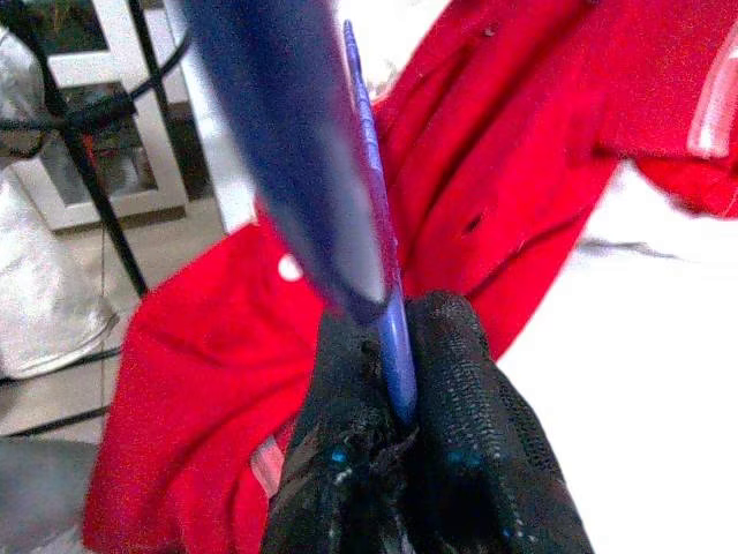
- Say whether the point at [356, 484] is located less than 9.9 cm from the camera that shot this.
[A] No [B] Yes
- [B] Yes
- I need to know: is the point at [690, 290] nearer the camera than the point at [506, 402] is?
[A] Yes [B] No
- [B] No
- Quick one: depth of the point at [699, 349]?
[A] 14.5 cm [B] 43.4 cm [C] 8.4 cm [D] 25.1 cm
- [D] 25.1 cm
